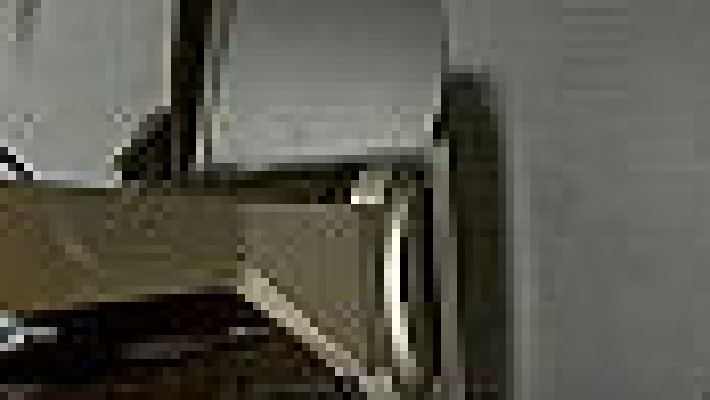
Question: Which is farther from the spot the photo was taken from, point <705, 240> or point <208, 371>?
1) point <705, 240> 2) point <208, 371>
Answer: 1)

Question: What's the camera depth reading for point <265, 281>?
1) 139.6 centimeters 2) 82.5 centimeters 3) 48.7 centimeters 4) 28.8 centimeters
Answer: 4)

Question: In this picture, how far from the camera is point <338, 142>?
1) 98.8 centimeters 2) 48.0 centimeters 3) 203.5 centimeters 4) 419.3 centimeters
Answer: 2)

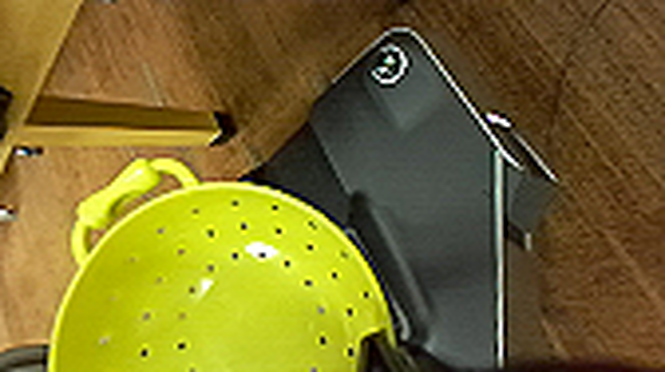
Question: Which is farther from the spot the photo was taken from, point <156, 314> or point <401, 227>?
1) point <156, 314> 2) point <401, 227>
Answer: 2)

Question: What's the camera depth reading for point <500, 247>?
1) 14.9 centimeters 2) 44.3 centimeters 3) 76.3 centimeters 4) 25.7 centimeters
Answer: 2)

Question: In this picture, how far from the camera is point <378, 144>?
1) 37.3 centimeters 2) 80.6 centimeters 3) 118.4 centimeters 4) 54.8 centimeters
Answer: 4)

